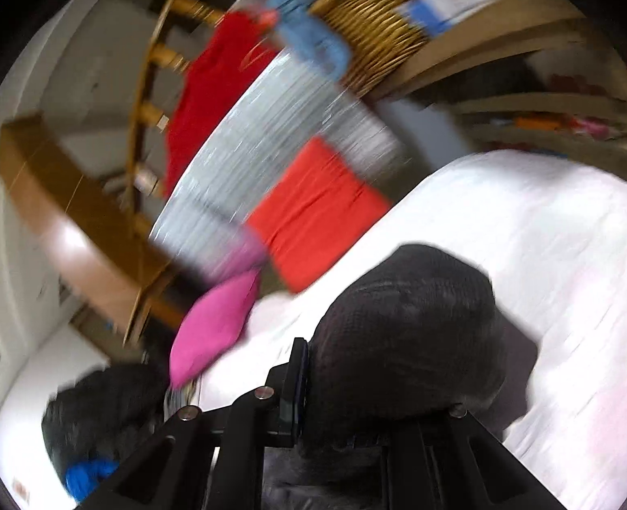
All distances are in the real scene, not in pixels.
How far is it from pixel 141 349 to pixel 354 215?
3.730ft

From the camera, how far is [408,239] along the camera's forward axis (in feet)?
1.476

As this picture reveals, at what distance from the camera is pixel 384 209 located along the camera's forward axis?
26.14 inches

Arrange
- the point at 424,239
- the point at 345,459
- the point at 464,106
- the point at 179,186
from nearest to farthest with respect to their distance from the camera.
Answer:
the point at 345,459, the point at 424,239, the point at 464,106, the point at 179,186

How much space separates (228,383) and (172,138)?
900 millimetres

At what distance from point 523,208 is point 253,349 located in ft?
2.103

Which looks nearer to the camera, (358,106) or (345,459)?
(345,459)

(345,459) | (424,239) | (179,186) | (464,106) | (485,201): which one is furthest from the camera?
(179,186)

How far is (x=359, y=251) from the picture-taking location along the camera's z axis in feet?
1.908

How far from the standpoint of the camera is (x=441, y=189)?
470mm

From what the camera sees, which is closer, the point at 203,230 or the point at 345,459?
the point at 345,459

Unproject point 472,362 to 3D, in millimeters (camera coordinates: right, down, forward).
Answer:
(56, 36, 68)

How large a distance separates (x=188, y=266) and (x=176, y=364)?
49.4cm

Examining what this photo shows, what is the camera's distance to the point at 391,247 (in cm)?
47.7

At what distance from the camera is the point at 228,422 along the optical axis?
58mm

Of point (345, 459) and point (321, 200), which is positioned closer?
point (345, 459)

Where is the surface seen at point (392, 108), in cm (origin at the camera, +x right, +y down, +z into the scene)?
(26.9, -51.8, 73.1)

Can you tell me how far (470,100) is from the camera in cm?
56.3

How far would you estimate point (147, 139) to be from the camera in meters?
0.879

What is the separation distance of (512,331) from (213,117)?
99.0cm

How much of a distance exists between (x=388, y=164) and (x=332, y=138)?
213mm

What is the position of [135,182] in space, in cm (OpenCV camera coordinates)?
(-82.5, -35.6, 91.3)

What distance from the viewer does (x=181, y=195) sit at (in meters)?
0.866
